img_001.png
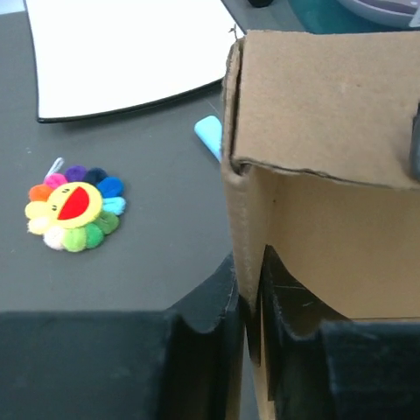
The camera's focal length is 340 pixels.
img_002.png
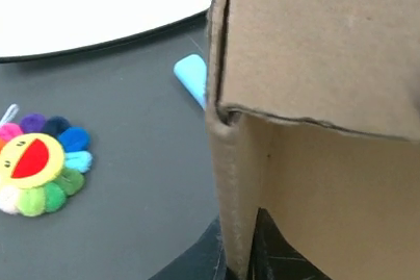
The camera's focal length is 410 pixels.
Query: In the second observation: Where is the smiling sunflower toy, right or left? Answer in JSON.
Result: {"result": "left"}
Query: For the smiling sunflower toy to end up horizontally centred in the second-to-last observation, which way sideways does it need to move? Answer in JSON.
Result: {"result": "right"}
